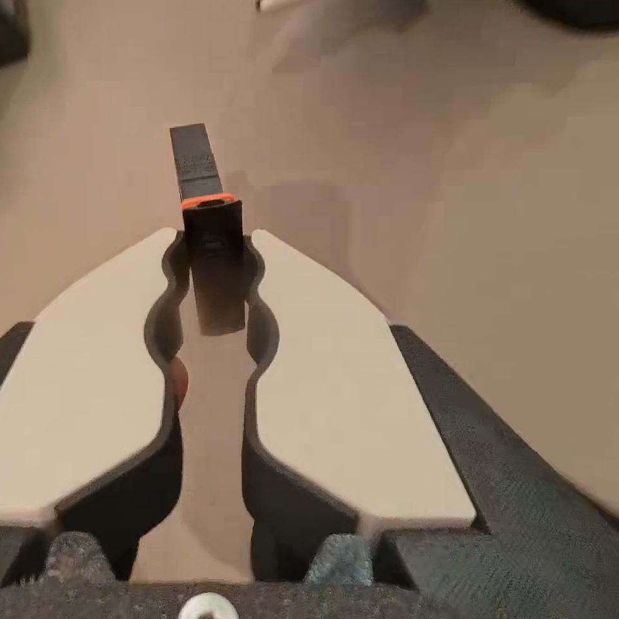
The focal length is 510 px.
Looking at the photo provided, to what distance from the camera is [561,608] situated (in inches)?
2.50

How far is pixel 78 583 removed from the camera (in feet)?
0.171

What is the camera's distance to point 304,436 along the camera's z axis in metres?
0.076

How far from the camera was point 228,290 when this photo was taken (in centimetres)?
13.8

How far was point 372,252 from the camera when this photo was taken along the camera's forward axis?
273 mm

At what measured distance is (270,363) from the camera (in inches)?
3.43

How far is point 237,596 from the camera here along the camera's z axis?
0.053 meters

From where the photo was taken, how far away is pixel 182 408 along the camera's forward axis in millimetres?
262

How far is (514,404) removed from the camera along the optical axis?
0.866ft
